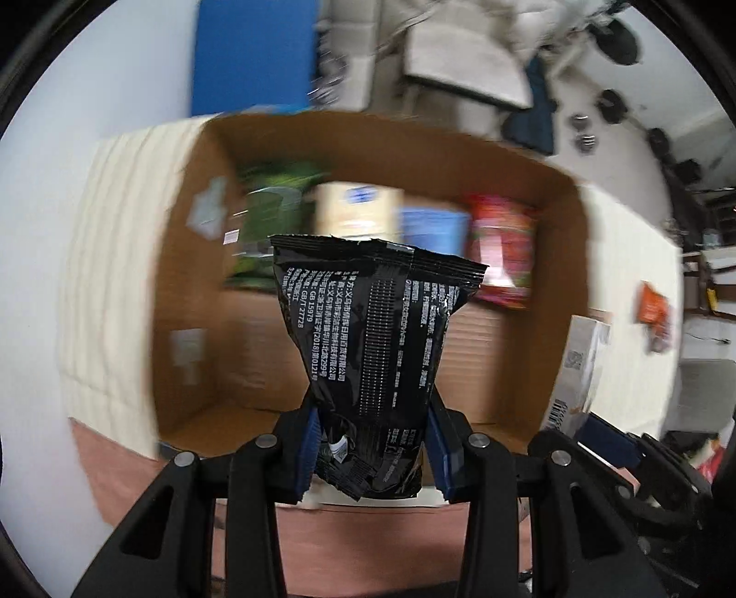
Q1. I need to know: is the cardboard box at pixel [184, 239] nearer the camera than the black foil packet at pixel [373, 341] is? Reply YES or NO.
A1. NO

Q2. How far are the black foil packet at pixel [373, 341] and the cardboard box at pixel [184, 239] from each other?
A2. About 18.7 cm

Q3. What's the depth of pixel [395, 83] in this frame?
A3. About 95.5 cm

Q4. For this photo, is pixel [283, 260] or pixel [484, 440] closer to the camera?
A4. Pixel [484, 440]

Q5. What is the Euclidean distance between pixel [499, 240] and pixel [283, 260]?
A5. About 21.5 cm

